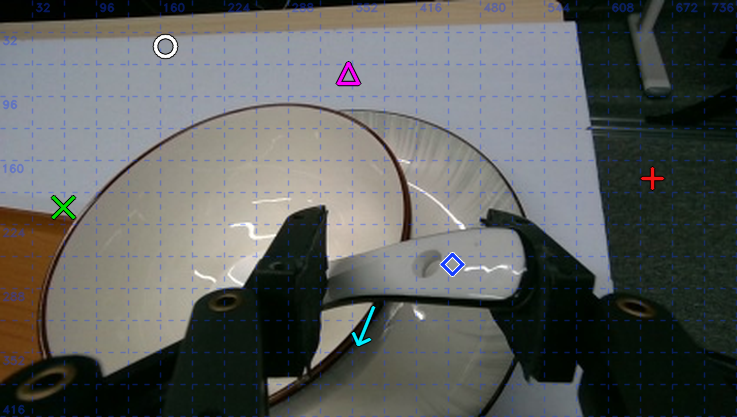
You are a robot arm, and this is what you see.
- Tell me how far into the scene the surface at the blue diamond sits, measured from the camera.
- approximately 7.8cm
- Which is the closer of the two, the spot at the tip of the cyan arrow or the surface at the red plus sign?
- the spot at the tip of the cyan arrow
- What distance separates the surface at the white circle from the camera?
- approximately 37.7cm
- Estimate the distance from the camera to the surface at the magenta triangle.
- approximately 29.1cm
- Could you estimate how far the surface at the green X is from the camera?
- approximately 24.6cm
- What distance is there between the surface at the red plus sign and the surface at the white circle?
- approximately 117.7cm
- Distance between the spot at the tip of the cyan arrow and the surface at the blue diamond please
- approximately 3.4cm
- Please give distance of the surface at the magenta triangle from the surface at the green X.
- approximately 21.7cm
